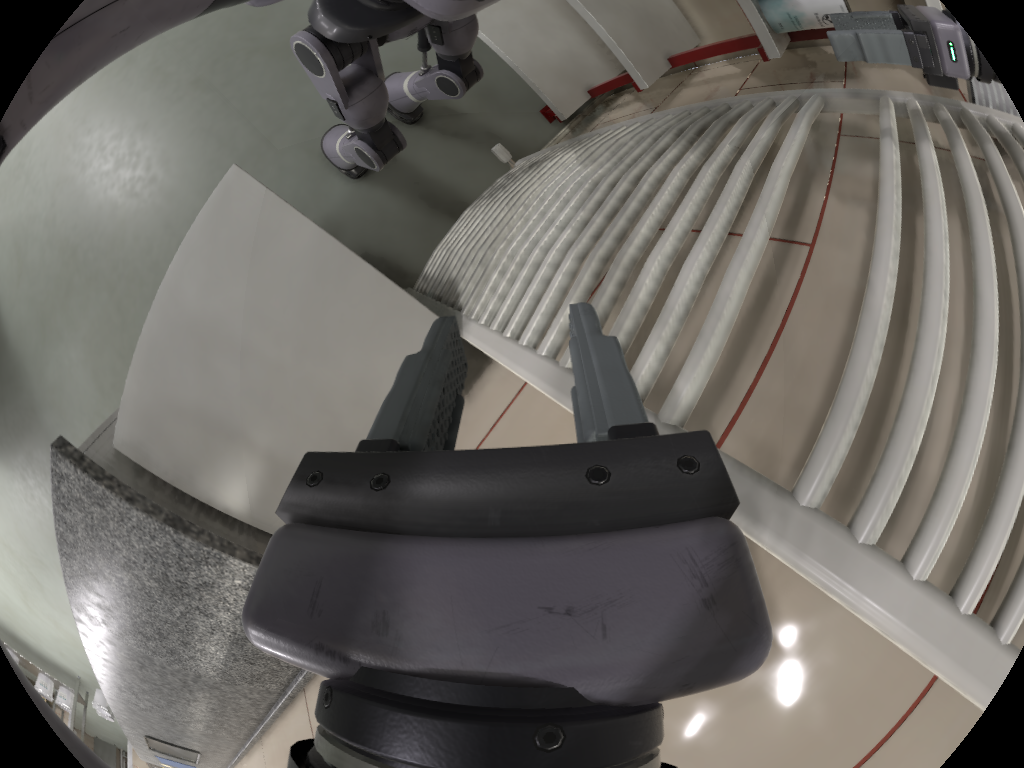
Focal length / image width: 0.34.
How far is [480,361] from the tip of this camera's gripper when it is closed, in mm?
520

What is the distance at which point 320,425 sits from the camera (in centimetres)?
47.7

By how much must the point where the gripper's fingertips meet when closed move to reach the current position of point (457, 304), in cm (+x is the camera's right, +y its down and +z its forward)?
(-10.3, -12.7, 47.4)

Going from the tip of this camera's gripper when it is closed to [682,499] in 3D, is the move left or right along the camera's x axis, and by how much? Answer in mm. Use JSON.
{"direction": "right", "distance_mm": 28}

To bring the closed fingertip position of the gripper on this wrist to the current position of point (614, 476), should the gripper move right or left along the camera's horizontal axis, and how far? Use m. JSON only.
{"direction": "right", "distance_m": 0.017}

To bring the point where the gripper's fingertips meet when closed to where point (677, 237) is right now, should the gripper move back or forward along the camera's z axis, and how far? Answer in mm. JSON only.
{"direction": "forward", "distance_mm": 134}

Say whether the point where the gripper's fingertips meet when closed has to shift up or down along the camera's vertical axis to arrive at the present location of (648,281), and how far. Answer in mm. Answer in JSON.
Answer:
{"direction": "up", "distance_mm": 72}

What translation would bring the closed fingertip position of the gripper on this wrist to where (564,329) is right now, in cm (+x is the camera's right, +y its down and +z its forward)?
(5.5, -3.8, 21.8)

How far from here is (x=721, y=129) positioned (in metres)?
0.323

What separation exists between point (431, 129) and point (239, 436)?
49.27 inches

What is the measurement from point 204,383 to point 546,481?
0.549m

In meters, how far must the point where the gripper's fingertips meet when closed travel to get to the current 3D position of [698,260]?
0.203

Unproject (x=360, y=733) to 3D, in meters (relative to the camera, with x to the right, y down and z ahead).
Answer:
(-0.019, 0.043, 0.024)

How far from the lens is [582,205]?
18.54 inches

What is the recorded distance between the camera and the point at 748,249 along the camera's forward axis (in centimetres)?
21.6

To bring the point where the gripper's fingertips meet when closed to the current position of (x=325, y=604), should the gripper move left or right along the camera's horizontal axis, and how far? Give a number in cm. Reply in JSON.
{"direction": "left", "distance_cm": 3.3}

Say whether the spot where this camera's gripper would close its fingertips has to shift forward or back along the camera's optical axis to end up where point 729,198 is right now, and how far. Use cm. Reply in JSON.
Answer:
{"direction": "forward", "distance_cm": 9.7}

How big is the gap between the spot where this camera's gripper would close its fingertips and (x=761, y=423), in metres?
0.259

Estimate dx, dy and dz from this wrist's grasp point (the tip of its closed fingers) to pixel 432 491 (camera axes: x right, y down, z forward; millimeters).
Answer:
(-17, 41, -90)

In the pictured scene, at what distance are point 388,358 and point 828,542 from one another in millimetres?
533
